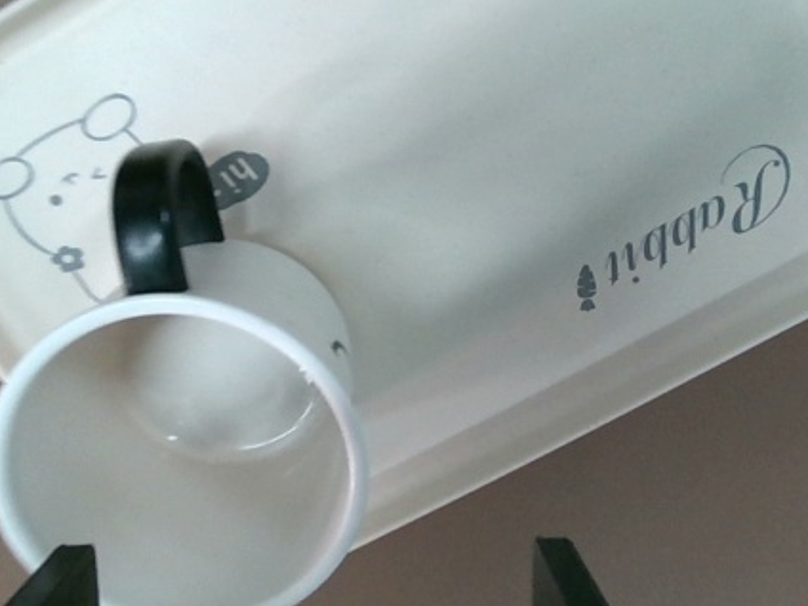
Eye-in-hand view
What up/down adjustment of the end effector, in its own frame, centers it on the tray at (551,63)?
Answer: The gripper should go 5.0 in up.
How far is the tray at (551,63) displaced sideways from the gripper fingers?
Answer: That's 2.8 in to the right.
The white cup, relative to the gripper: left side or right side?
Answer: Left!
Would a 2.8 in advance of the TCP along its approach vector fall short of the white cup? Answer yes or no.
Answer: Yes
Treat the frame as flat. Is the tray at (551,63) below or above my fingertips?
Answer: In the frame, the tray at (551,63) is above the fingertips.
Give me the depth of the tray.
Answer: That's 9.6 in.
